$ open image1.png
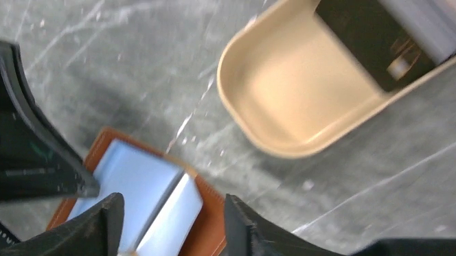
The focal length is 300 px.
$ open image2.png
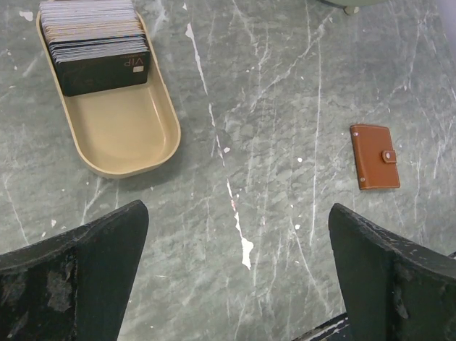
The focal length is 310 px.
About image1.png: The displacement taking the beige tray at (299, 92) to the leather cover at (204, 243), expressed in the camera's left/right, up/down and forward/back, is 8 cm left, 12 cm down and 1 cm back.
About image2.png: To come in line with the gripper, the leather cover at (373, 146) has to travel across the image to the left.
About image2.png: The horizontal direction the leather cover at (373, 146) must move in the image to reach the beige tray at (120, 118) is left.
